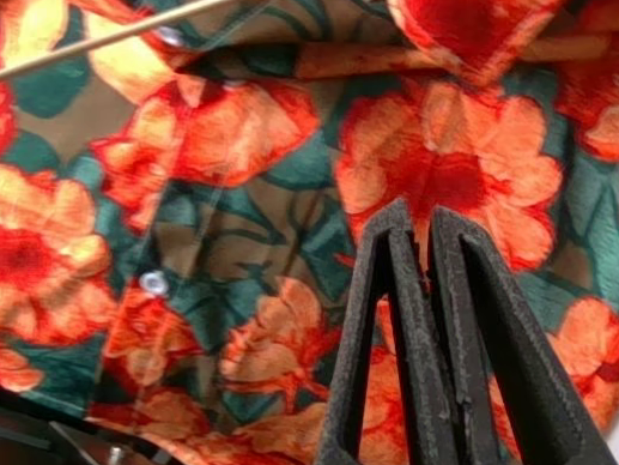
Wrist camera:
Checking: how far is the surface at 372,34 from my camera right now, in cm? 32.0 cm.
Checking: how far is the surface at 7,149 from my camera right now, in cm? 38.2 cm.
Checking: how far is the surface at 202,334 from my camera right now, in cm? 39.0 cm.
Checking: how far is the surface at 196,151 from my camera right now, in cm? 36.5 cm.
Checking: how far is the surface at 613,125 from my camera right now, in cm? 33.2 cm.
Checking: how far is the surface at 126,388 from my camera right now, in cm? 41.9 cm.
